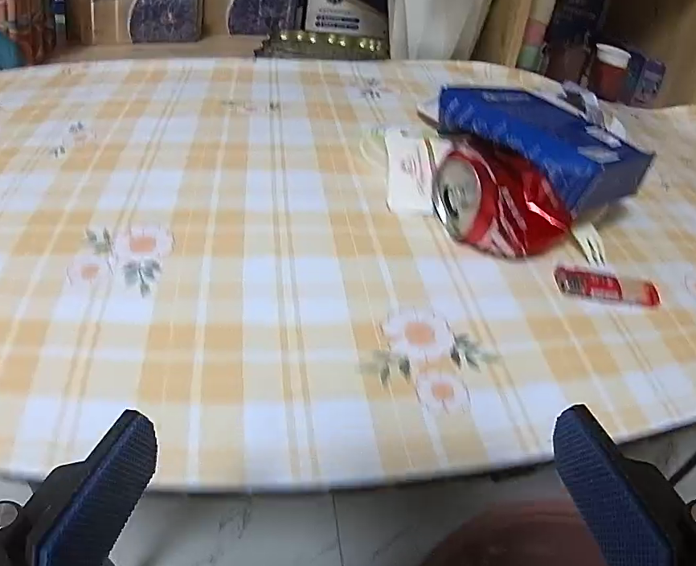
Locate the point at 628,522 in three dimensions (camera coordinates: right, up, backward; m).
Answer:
(0.049, -0.043, -0.070)

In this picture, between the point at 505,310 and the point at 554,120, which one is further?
the point at 554,120

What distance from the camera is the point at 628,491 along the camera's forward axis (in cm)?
7.2

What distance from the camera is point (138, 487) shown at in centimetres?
9.5

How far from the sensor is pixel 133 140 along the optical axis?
38.6 cm

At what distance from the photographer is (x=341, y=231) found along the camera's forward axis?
324mm

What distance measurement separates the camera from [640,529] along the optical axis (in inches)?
2.56

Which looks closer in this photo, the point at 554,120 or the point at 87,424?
the point at 87,424

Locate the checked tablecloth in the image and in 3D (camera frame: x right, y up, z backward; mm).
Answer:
(210, 250), at (-83, 19, -290)

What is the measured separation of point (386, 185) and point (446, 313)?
140mm

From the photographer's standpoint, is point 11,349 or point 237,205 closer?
point 11,349

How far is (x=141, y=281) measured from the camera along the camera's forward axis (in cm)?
26.1

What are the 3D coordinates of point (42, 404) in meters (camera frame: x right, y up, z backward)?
(-0.140, -0.057, -0.191)

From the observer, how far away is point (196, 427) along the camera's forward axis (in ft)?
0.658

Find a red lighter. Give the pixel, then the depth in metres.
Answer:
[608, 288], 0.303 metres

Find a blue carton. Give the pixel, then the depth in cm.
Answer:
(548,137), 30.5 cm

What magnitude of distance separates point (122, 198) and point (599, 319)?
33.3cm

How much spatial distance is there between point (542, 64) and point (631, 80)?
0.228 meters

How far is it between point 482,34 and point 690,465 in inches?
30.18

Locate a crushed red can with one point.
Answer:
(496, 206)

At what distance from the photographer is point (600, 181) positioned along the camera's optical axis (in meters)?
0.298
